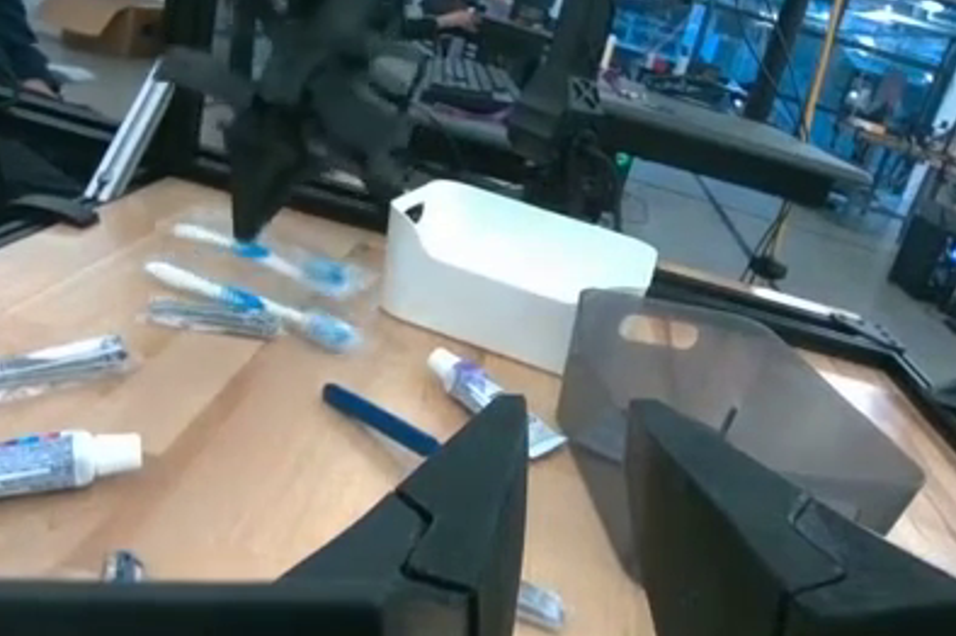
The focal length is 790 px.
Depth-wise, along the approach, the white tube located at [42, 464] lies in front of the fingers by 0.18m.
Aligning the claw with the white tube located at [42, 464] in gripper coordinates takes 0.21m left and 0.13m down.
